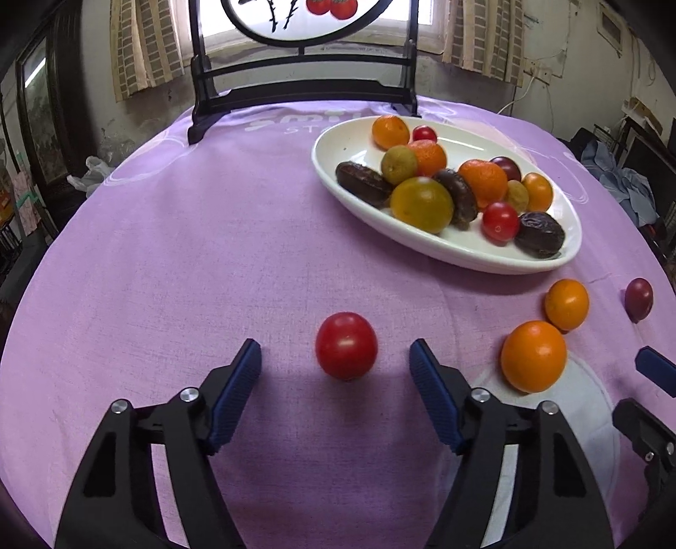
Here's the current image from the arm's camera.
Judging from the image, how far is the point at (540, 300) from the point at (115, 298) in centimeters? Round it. 30 centimeters
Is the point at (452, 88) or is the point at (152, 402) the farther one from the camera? The point at (452, 88)
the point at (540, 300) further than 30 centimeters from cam No
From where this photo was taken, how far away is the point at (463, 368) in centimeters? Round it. 12 centimeters
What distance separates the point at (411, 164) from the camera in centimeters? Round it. 15 centimeters
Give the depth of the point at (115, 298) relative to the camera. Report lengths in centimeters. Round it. 14 centimeters
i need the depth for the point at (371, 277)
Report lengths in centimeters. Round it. 15 centimeters
